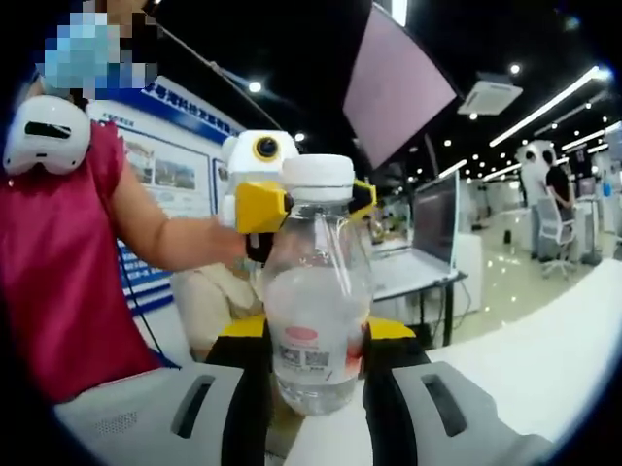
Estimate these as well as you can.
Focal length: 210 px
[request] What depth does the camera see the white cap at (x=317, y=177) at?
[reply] The camera is 7.7 centimeters from the white cap at (x=317, y=177).
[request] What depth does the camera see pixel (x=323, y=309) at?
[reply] The camera is 7.9 centimeters from pixel (x=323, y=309).
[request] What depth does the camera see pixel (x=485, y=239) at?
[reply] The camera is 363.0 centimeters from pixel (x=485, y=239).
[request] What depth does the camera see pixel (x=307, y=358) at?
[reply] The camera is 8.0 centimeters from pixel (x=307, y=358).
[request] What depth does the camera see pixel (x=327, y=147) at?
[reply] The camera is 395.6 centimeters from pixel (x=327, y=147).
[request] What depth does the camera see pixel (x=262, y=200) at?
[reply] The camera is 9.6 centimeters from pixel (x=262, y=200).
